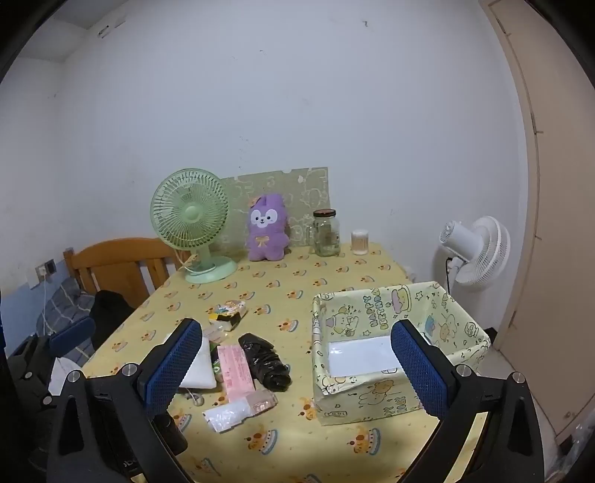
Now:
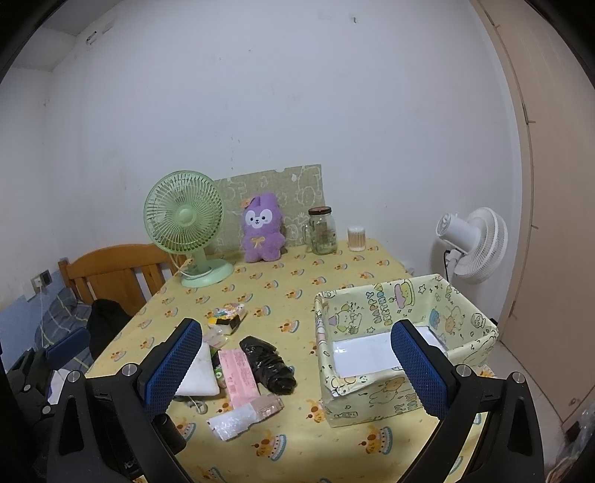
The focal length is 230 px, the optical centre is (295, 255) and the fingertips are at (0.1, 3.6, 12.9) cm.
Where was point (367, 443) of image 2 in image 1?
[356, 442]
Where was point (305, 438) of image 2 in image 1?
[296, 435]
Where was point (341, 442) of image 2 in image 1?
[330, 440]
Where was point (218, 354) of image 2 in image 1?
[217, 349]
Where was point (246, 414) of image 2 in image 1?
[241, 408]
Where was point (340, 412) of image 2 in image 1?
[330, 411]
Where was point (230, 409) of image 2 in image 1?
[225, 402]
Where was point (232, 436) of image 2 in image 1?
[226, 428]
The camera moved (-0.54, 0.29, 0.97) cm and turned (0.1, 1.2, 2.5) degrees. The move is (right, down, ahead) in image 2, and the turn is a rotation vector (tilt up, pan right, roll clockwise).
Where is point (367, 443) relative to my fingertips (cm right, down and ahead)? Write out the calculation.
Match in image 1: (356, 442)
Lens distortion: too large to triangulate
Estimated depth ≈ 17.5 cm
Right of the camera ≈ 7.7 cm
Down from the camera ≈ 20.0 cm
From the fingertips = (right, down, depth) - fingertips = (7.7, 20.0, 17.5) - (0.1, 3.6, 12.9) = (7.6, 16.4, 4.6) cm
Between the fingers? no
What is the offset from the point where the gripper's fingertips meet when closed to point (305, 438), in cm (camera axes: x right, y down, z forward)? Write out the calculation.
Match in image 1: (296, 435)
Lens distortion: too large to triangulate
Estimated depth ≈ 19.4 cm
Right of the camera ≈ 1.1 cm
Down from the camera ≈ 20.3 cm
From the fingertips = (right, down, depth) - fingertips = (1.1, 20.3, 19.4) - (0.1, 3.6, 12.9) = (1.0, 16.7, 6.5) cm
Between the fingers? no
